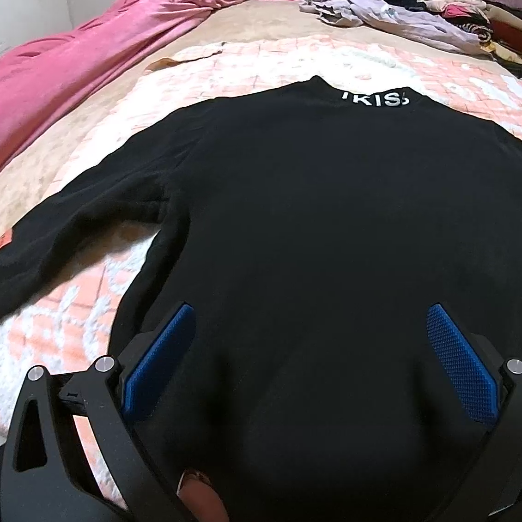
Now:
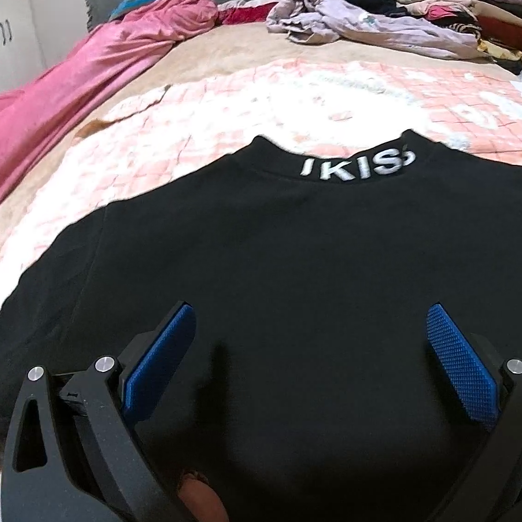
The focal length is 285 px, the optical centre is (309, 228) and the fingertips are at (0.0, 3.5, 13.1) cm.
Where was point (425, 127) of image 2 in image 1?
[419, 89]
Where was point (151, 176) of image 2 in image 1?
[237, 91]
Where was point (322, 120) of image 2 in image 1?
[350, 77]
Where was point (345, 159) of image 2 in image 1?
[367, 95]
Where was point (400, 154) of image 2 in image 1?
[400, 97]
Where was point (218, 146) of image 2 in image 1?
[281, 81]
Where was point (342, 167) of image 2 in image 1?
[365, 99]
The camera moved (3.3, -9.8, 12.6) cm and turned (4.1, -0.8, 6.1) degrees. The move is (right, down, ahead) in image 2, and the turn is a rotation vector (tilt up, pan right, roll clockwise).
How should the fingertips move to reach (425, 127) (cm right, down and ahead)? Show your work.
Same point in image 1: (419, 89)
Lens distortion: too large to triangulate
Depth by eye ≈ 27.9 cm
Right of the camera ≈ 12.6 cm
Down from the camera ≈ -10.9 cm
From the fingertips = (right, down, depth) - fingertips = (12.6, -10.9, 27.9) - (0.0, 3.5, 13.1) = (12.6, -14.4, 14.8) cm
Between the fingers? no
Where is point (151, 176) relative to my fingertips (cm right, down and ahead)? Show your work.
Same point in image 1: (237, 91)
Lens distortion: large, but it mostly cancels out here
Corrected for the turn = (237, 91) rotated by (-4.1, 0.8, -6.1) degrees = (231, 124)
Parallax in x = 231 - 151 = 80 px
Pixels from centre = 231 - 309 = -78 px
Depth = (focal length · move right - pixels from centre · move ahead) / parallax = (285 · 3.3 - (-78) · 12.6) / 80 = (940.5 - (-982.8)) / 80 = 1923.3 / 80 = 24.0 cm
Right of the camera ≈ -15.1 cm
Down from the camera ≈ -5.0 cm
From the fingertips = (right, down, depth) - fingertips = (-15.1, -5.0, 24.0) - (0.0, 3.5, 13.1) = (-15.1, -8.5, 10.9) cm
Between the fingers? no
